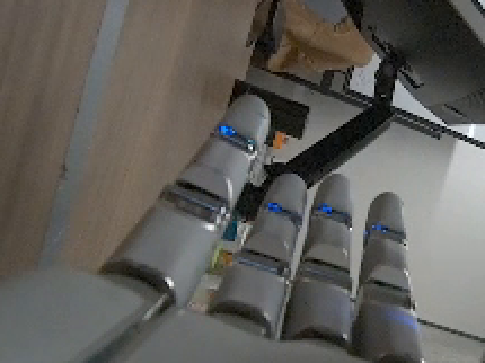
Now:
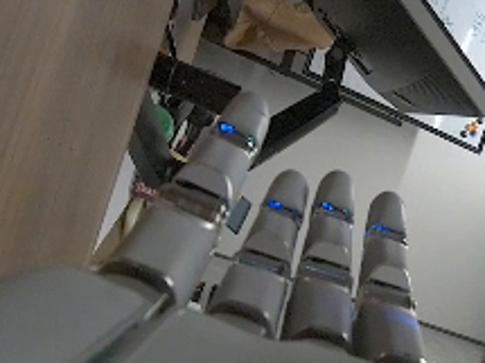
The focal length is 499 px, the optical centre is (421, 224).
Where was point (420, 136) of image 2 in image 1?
[459, 147]
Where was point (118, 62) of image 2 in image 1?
[206, 90]
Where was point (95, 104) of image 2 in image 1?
[188, 131]
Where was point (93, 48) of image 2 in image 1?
[190, 76]
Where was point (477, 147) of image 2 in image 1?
out of view
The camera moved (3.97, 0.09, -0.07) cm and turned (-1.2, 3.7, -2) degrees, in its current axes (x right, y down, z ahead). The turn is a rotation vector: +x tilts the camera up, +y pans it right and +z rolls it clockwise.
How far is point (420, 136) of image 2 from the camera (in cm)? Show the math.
Same point in image 1: (459, 147)
Lens distortion: small, but non-square pixels can throw off triangulation
Depth by eye ≈ 223.2 cm
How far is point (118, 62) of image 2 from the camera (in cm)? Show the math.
Same point in image 1: (206, 90)
Lens distortion: small, but non-square pixels can throw off triangulation
Depth by eye ≈ 37.0 cm
